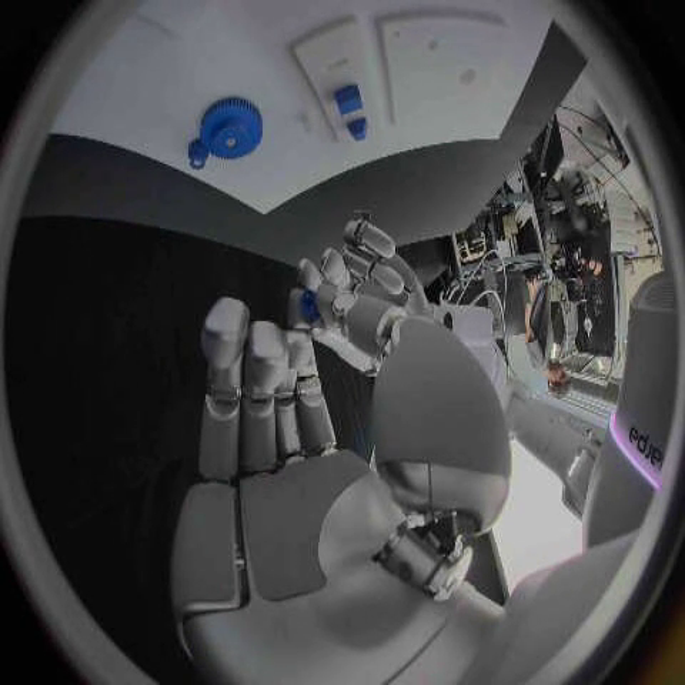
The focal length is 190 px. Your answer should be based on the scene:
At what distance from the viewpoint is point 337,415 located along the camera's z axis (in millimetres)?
1362

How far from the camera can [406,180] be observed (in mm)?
279

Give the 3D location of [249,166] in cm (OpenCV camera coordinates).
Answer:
(-11.0, -17.5, 18.6)

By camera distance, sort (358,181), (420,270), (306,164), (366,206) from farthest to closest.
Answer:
1. (420,270)
2. (366,206)
3. (358,181)
4. (306,164)

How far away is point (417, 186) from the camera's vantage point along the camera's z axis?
296 millimetres

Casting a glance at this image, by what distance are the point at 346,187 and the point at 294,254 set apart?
29.3 centimetres

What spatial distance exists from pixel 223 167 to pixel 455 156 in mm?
329

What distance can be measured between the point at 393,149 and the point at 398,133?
2.9 cm

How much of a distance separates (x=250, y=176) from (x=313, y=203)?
0.136m

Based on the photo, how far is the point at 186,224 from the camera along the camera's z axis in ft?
0.785

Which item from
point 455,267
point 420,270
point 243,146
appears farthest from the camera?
point 420,270

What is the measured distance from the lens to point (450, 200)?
1.122ft

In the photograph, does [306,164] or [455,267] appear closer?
[306,164]

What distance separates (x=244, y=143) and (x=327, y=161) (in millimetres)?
121

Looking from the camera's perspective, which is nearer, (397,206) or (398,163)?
(398,163)

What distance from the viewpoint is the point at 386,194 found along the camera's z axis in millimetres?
320

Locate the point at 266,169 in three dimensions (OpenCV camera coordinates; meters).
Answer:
(-0.092, -0.180, 0.201)

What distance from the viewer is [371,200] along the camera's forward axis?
336mm

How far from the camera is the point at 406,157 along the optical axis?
0.730ft

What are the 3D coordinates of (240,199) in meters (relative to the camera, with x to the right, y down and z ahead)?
(-0.145, -0.172, 0.237)

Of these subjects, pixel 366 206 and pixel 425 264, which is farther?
pixel 425 264

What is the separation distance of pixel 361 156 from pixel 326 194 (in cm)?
9.8

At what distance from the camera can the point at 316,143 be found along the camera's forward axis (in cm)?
18.1
